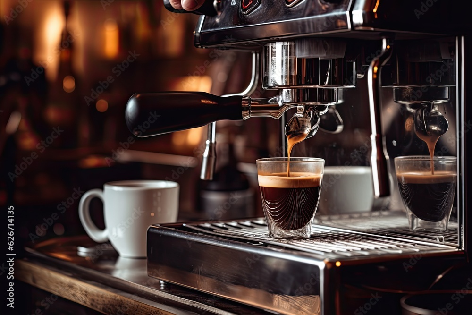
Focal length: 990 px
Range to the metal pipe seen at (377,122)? 34.3 inches
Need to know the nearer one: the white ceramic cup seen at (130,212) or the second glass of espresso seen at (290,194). the second glass of espresso
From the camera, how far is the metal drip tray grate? 37.6 inches
